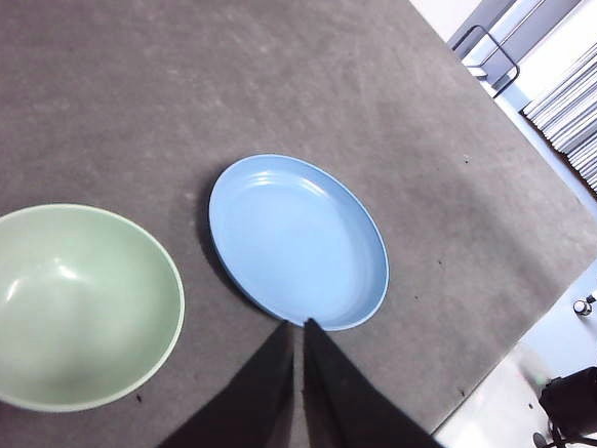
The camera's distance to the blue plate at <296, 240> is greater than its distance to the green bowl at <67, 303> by 135 mm.
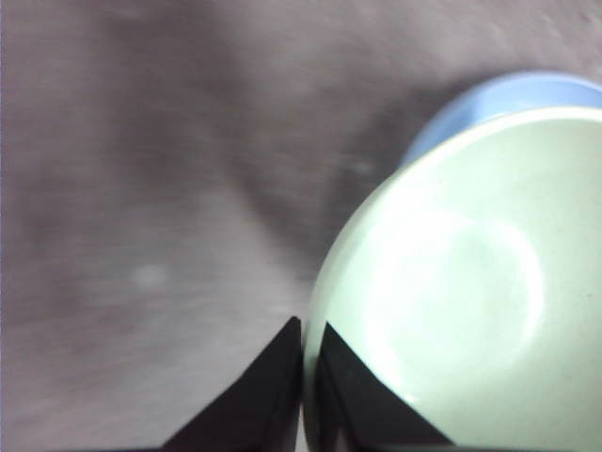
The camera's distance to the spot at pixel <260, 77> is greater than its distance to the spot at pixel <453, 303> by 92 mm.
